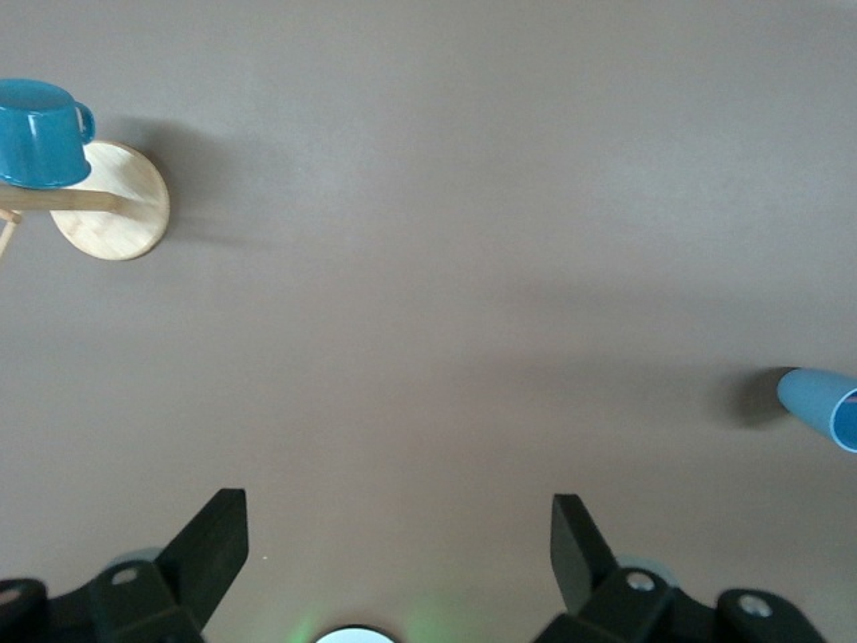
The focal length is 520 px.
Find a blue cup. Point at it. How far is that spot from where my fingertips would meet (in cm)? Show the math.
Where the fingertips would meet: pixel (400, 523), depth ≈ 16.4 cm
Blue cup: pixel (46, 127), depth ≈ 42.2 cm
Ahead = object depth − fingertip depth = 42.2 − 16.4 = 25.8 cm
Right of the fingertips ≈ -30.7 cm
Down from the fingertips ≈ -22.6 cm
Straight-line distance = √(ahead² + right² + down²) = √(25.8² + (-30.7)² + (-22.6)²) = 46.0 cm
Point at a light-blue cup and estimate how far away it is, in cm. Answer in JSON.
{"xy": [817, 395], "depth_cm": 57.9}
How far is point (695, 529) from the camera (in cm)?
69.2
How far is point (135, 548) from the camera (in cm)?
67.6
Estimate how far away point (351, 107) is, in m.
0.57
